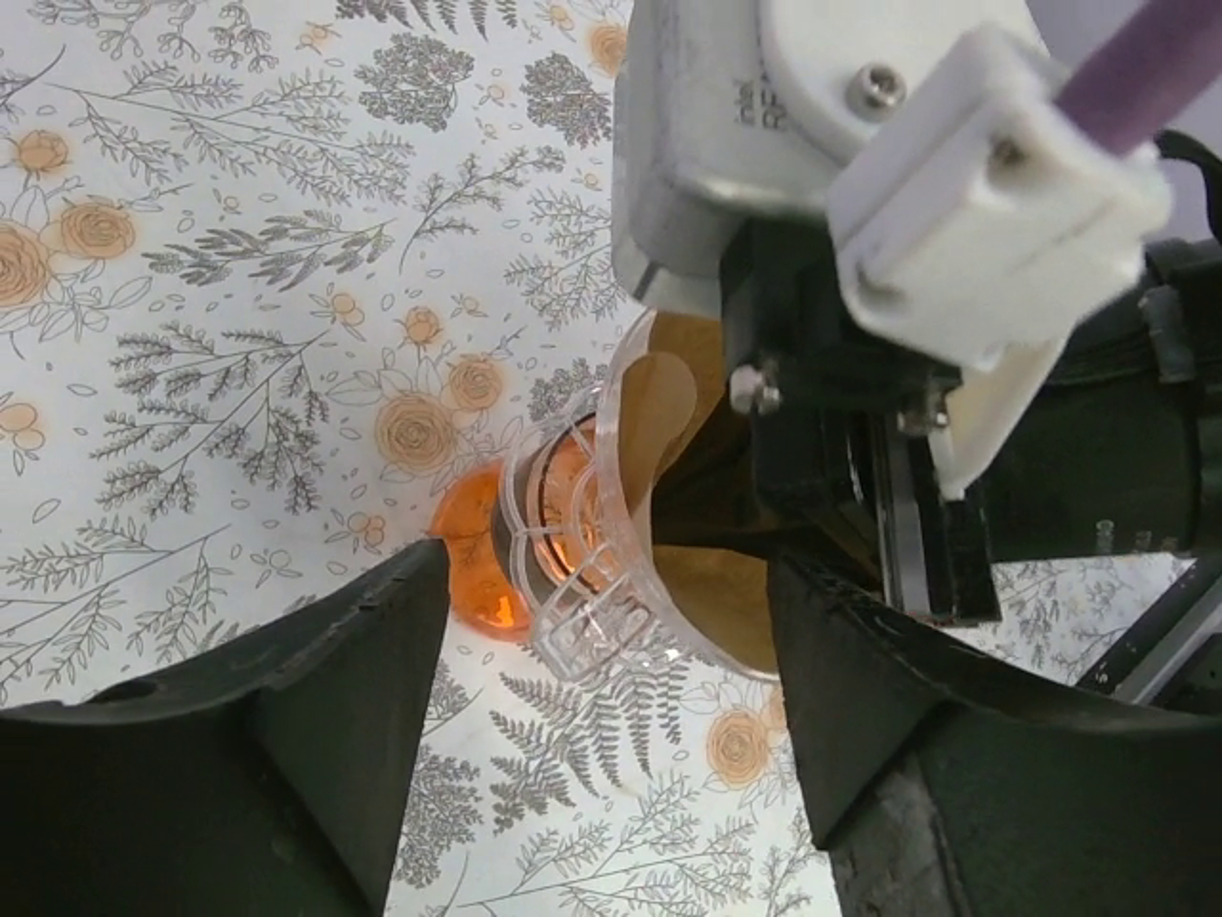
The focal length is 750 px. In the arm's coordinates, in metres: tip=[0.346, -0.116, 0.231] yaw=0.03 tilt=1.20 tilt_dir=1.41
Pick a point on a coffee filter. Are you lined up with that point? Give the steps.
Coffee filter: at (659, 407)
Spot straight below the gripper: (604, 561)
Error right in the image ≈ 0.006 m
Error up in the image ≈ 0.029 m
Image right, in the arm's axes = (cos(yaw), sin(yaw)) = (cos(0.03), sin(0.03)) = (1.000, 0.030)
Image up, in the arm's axes = (-sin(yaw), cos(yaw)) = (-0.030, 1.000)
Move = error right × image right + error up × image up = 0.006 × (1.000, 0.030) + 0.029 × (-0.030, 1.000) = (0.005, 0.029) m
New position = tip + move = (0.346, -0.116) + (0.005, 0.029) = (0.351, -0.087) m
Length of the move = √(0.005² + 0.029²) = 0.029 m
Lined up (within 0.02 m)? 0.029 ≥ 0.02, so no
